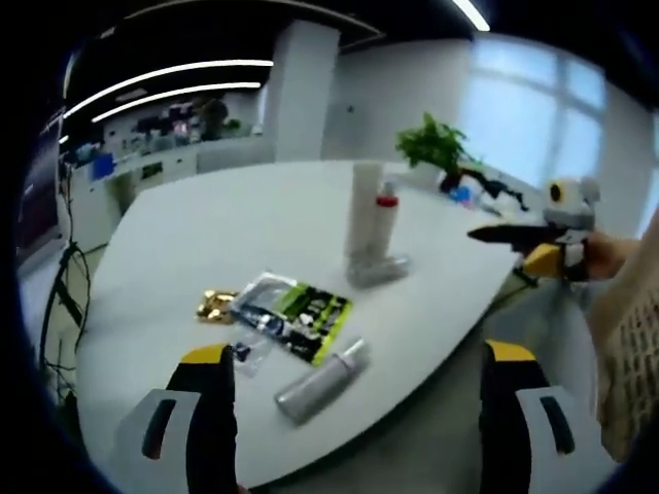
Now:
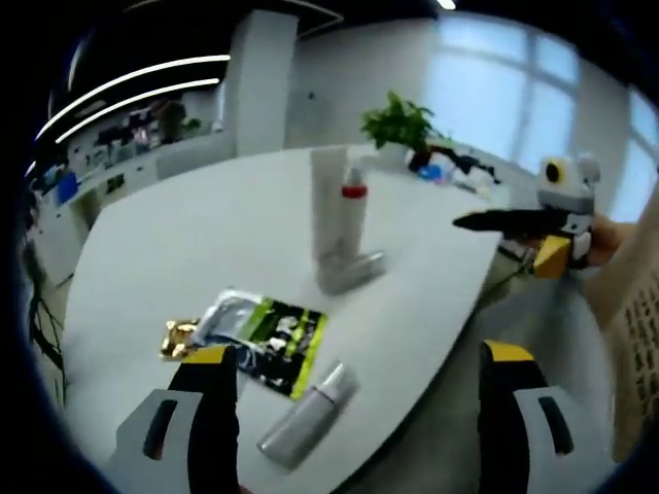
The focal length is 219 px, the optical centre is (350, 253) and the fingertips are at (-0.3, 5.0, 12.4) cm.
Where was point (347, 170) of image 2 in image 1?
[381, 184]
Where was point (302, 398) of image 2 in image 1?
[321, 365]
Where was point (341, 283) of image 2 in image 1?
[368, 279]
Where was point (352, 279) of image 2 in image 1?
[378, 276]
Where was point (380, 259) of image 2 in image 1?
[405, 264]
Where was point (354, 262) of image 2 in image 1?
[381, 263]
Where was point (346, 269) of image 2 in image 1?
[373, 267]
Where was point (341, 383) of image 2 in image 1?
[358, 356]
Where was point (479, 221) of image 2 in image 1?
[490, 234]
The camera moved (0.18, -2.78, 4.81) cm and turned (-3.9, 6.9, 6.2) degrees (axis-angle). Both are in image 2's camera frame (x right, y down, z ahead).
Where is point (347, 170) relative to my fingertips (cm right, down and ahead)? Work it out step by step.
In image 1: (381, 184)
Lens distortion: small
With the camera's turn undone = (381, 184) rotated by (3.9, -6.9, -6.2) degrees = (346, 166)
Disparity in y = 166 - 170 = -4 px, too small to triangulate
Depth by eye ≈ 28.3 cm
Right of the camera ≈ -0.4 cm
Down from the camera ≈ -11.3 cm
From the fingertips = (right, down, depth) - fingertips = (-0.4, -11.3, 28.3) - (-0.3, 5.0, 12.4) = (-0.1, -16.3, 15.9) cm
Would closing now pinch that exact spot? no
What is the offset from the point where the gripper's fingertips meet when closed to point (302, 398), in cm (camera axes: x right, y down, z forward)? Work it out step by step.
In image 1: (321, 365)
Lens distortion: too large to triangulate
Depth by eye ≈ 16.3 cm
Right of the camera ≈ -4.4 cm
Down from the camera ≈ 13.2 cm
From the fingertips = (right, down, depth) - fingertips = (-4.4, 13.2, 16.3) - (-0.3, 5.0, 12.4) = (-4.1, 8.2, 3.9) cm
Would closing now pinch that exact spot? no
